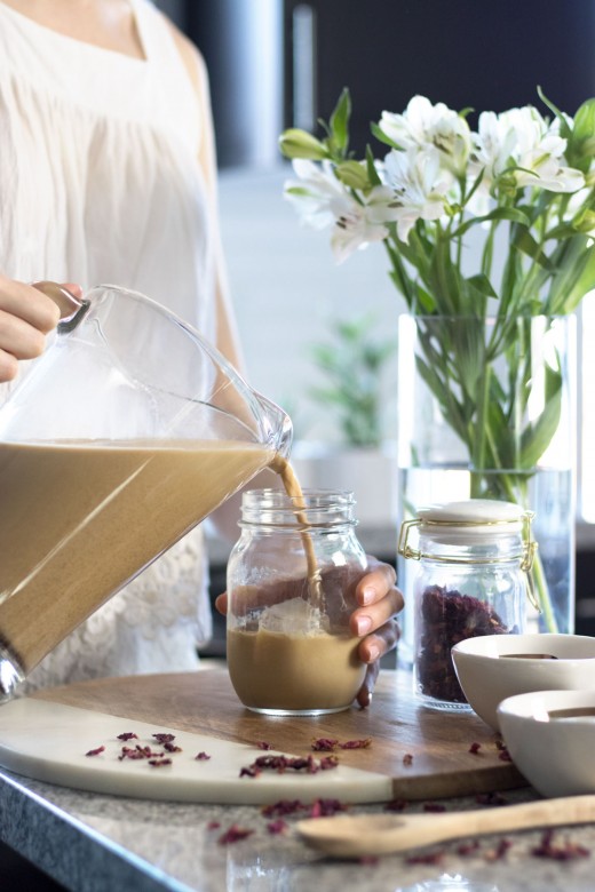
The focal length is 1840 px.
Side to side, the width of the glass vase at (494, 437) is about 12 centimetres.
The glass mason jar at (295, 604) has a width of 8 centimetres.
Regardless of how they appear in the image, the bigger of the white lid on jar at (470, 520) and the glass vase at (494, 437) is the glass vase.
